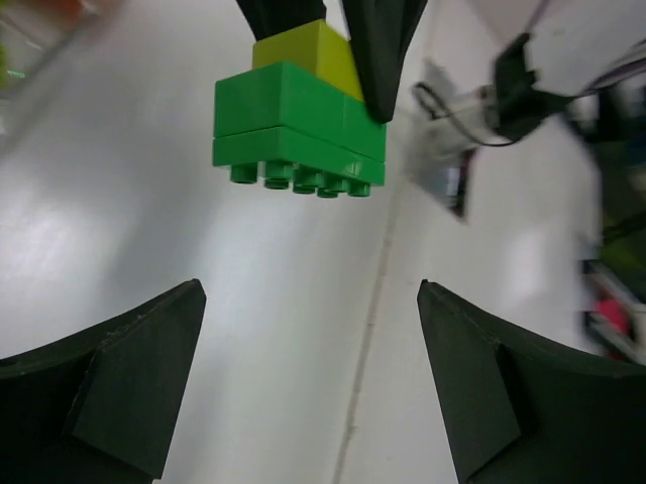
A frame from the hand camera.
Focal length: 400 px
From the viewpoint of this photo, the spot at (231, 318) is 12.1in away.
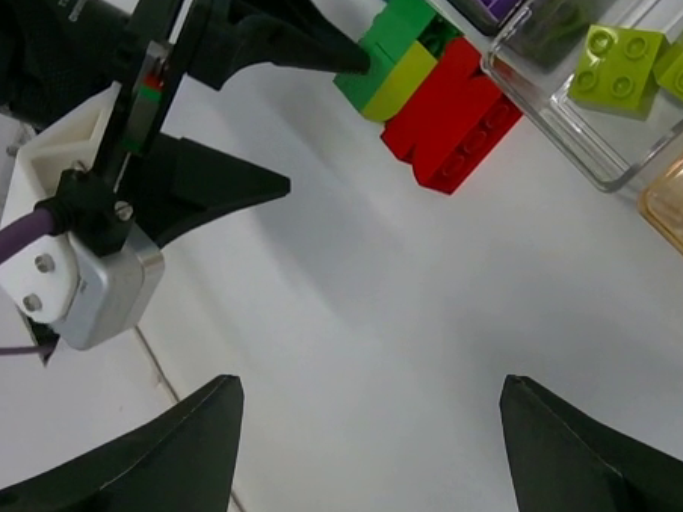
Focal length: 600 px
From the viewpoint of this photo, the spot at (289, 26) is 9.4in away.
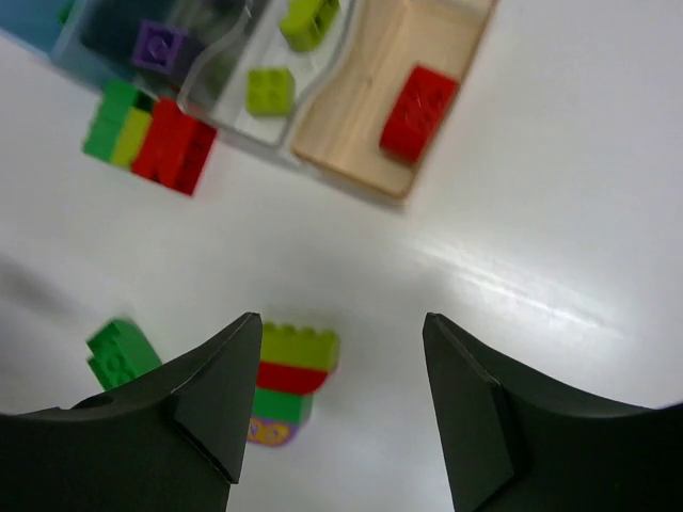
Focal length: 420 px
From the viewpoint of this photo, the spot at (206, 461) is 3.6in away.
